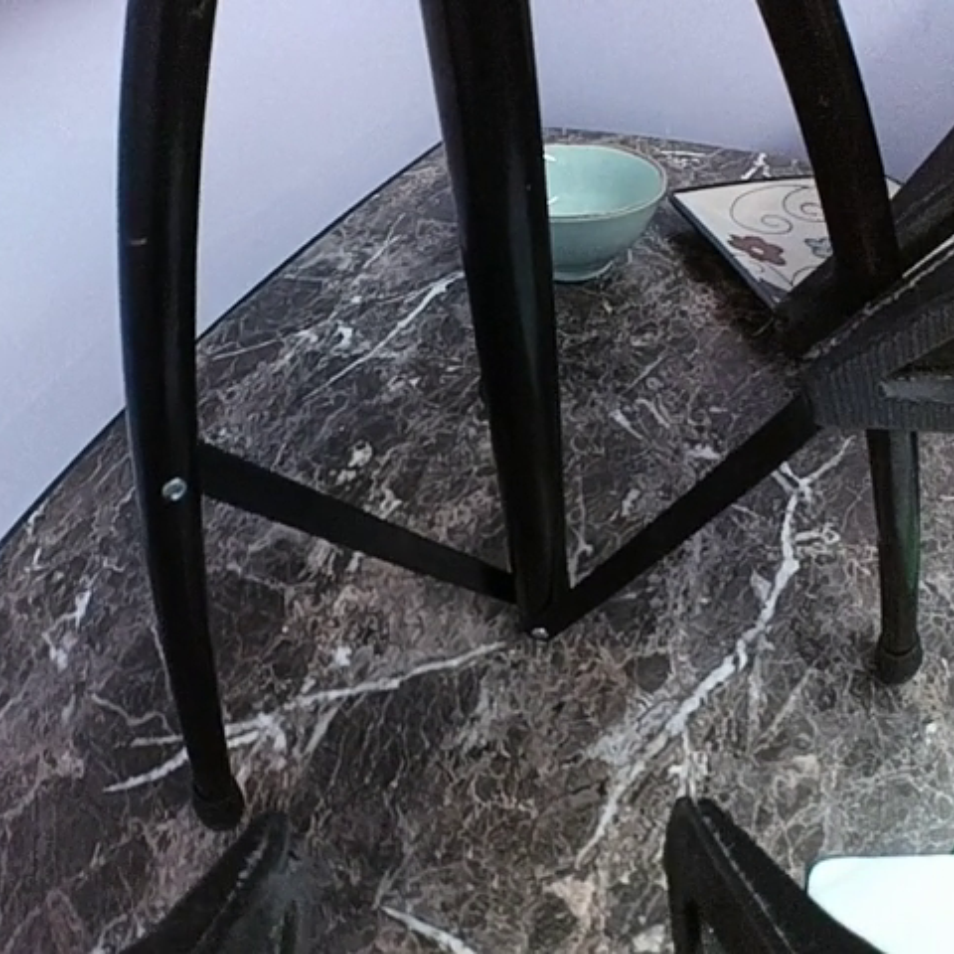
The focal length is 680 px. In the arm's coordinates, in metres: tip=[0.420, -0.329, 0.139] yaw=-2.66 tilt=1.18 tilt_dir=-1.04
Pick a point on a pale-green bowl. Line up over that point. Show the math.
Pale-green bowl: at (607, 189)
Going straight down, the gripper lands at: (542, 923)
Offset right in the image: about 0.076 m
Offset up in the image: about 0.390 m
Image right, in the arm's axes = (cos(yaw), sin(yaw)) = (cos(-2.66), sin(-2.66)) = (-0.886, -0.463)
Image up, in the arm's axes = (-sin(yaw), cos(yaw)) = (0.463, -0.886)
Move = offset right * image right + offset up * image up = 0.076 * (-0.886, -0.463) + 0.390 * (0.463, -0.886) = (0.113, -0.381) m
Goal = tip + move = (0.420, -0.329) + (0.113, -0.381) = (0.533, -0.710) m
Length of the move = sqrt(0.113^2 + (-0.381)^2) = 0.397 m
Lined up before the move (within 0.02 m)? 0.397 >= 0.02, so no
